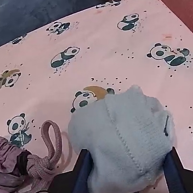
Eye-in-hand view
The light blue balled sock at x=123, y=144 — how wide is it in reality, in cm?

4.8

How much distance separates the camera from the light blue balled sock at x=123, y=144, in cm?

10.5

